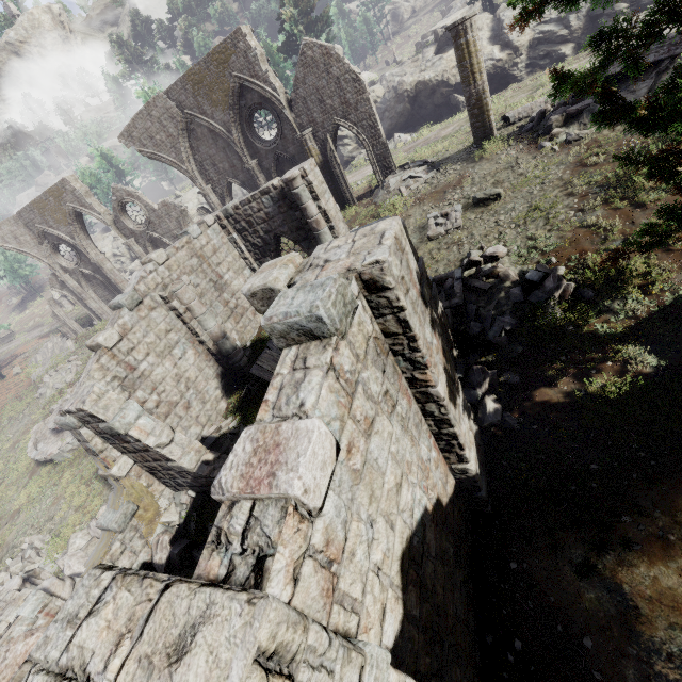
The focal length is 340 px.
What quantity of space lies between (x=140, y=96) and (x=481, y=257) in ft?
159

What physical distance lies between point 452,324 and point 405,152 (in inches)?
755

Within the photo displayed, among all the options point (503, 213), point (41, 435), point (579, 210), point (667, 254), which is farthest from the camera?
point (41, 435)

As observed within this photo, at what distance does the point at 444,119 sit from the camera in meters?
26.5

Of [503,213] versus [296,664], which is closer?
[296,664]

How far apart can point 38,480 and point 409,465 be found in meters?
21.4

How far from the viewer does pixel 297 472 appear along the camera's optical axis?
2.22 metres

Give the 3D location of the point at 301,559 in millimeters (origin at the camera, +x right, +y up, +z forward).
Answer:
(-255, -1397, 2176)

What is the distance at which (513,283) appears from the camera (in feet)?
31.5

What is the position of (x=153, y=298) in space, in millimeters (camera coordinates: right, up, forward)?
(-6573, 1479, 11984)

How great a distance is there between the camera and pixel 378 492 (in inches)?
132

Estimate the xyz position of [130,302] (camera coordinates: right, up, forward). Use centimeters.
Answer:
(-687, 127, 1112)

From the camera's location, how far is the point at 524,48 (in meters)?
23.0

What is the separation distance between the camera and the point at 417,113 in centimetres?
2764

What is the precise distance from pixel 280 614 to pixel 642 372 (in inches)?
335

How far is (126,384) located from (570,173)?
16328mm

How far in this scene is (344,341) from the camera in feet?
10.8

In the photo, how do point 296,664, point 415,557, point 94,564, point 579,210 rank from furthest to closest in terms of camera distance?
point 579,210 → point 94,564 → point 415,557 → point 296,664

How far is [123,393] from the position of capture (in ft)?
34.3

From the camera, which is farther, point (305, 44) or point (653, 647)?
point (305, 44)

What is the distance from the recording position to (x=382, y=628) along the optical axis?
2.92 metres

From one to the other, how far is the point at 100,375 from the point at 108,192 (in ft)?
181
